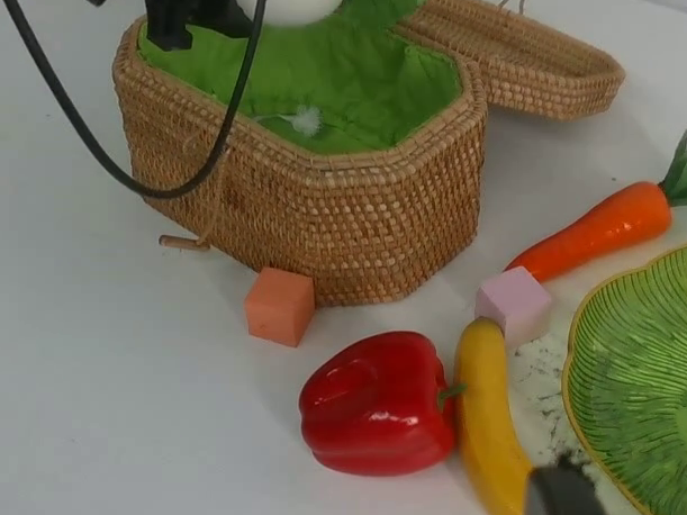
Operator: Can you tell how far the spot at pixel <128, 20> is from the camera?
A: 101 cm
B: 169 cm
Robot: A
Operator: In this picture, how far from the camera is the spot at pixel <608, 427>?
A: 34 cm
B: 60 cm
Robot: B
Operator: Is it the spot at pixel <414, 434> or the spot at pixel <154, 276> that's closer to the camera?
A: the spot at pixel <414, 434>
B: the spot at pixel <154, 276>
Robot: A
Operator: How far off is the spot at pixel <57, 144> from whoever took this picture?
A: 167 cm
B: 87 cm
Robot: B
Operator: Can you see whether the spot at pixel <244, 24> or the spot at pixel <15, 172> is farther from the camera?
A: the spot at pixel <244, 24>
B: the spot at pixel <15, 172>
Robot: B
Operator: Between the spot at pixel <57, 144> and the spot at pixel <15, 172>, what's the distance?
A: 3 cm
B: 5 cm
Robot: B
